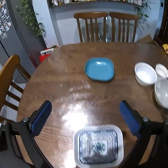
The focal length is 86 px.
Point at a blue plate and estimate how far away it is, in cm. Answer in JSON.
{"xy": [99, 69], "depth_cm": 39.7}
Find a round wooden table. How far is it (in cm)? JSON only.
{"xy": [72, 64], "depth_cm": 44.8}
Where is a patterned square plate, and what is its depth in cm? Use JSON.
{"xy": [98, 145], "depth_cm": 20.0}
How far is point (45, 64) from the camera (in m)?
0.48
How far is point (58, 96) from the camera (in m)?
0.34
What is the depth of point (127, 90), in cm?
32.0
